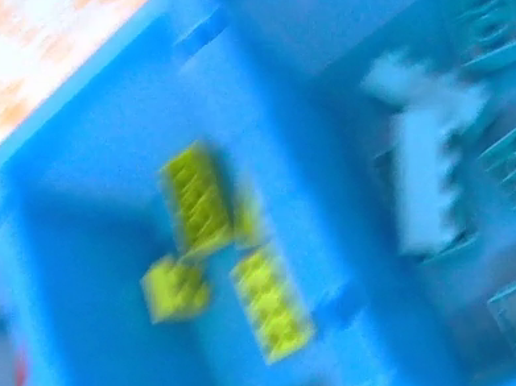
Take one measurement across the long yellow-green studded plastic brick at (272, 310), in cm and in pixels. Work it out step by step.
Physical span ~ 6.4 cm
Endpoints: (246, 257), (293, 351)
Span in the image = sqrt((293 - 246)**2 + (351 - 257)**2) = 105 px
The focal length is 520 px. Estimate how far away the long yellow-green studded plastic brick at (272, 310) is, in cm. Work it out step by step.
Distance = focal length * physical span / span in the image = 520 * 6.4 / 105 = 31.7 cm
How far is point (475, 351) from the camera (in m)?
0.267
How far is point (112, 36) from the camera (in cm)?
24.9
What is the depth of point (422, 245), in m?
0.231
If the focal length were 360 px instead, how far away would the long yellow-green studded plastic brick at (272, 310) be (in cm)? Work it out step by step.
Distance = focal length * physical span / span in the image = 360 * 6.4 / 105 = 21.9 cm
